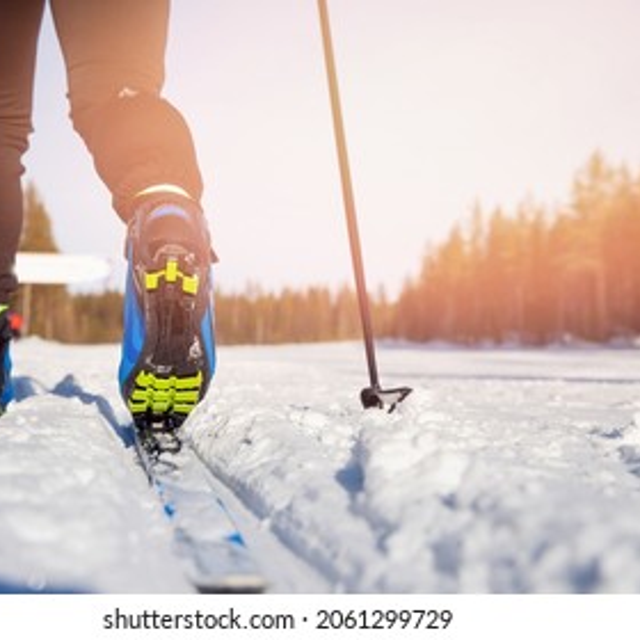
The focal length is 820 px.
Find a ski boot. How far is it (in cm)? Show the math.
Pixel: (168, 316)
Opposite edges: (161, 440), (172, 195)
Size in pixels = sqrt((172 - 161)**2 + (440 - 195)**2) = 245 px
Physical size ~ 26.0 cm
Distance from the camera = focal length * physical size / size in pixels = 820 * 26.0 / 245 = 87.0 cm
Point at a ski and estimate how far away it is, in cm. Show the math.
Pixel: (197, 517)
Opposite edges: (147, 428), (241, 593)
Size in pixels = sqrt((241 - 147)**2 + (593 - 428)**2) = 190 px
Physical size ~ 14.5 cm
Distance from the camera = focal length * physical size / size in pixels = 820 * 14.5 / 190 = 62.6 cm
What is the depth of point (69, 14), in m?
0.993
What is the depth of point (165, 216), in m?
0.878
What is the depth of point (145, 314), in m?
0.864
